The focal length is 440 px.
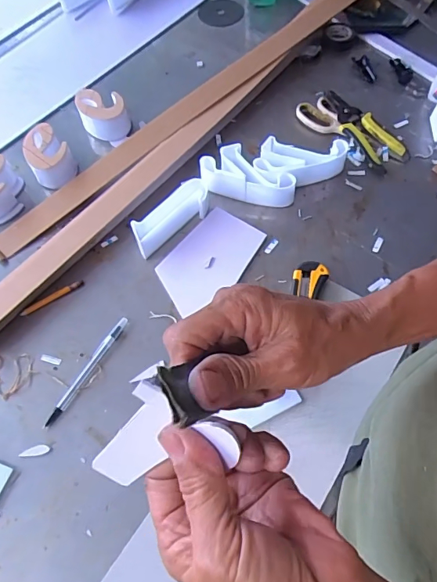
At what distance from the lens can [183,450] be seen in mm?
212

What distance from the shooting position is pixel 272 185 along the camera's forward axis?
23.83 inches

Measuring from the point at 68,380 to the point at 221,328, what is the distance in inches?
13.59

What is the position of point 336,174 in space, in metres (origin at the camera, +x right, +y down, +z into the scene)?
(0.176, -0.175, 0.656)

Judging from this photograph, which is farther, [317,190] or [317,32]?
[317,32]

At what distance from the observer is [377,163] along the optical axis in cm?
66.9

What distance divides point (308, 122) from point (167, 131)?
0.755ft

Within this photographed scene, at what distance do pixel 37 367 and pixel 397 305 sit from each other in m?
0.424

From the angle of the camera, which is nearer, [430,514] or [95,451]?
[430,514]

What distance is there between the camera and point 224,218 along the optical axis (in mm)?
623

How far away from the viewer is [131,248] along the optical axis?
0.609 m

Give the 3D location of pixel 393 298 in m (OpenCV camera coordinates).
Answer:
(0.110, 0.005, 0.276)

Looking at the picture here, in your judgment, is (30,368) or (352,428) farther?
(30,368)

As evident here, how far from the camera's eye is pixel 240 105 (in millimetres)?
723

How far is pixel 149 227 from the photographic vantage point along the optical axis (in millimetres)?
590

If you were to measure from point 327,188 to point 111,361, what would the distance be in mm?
396

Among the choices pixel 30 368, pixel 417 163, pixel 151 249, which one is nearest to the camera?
pixel 30 368

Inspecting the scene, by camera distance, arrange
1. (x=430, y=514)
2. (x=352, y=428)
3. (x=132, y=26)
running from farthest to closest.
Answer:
(x=132, y=26), (x=352, y=428), (x=430, y=514)

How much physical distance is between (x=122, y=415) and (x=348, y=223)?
0.395 meters

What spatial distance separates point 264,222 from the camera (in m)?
0.621

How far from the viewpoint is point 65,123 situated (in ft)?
2.467

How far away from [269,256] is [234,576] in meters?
0.449

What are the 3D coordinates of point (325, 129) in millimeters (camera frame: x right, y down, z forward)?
(170, -257, 697)
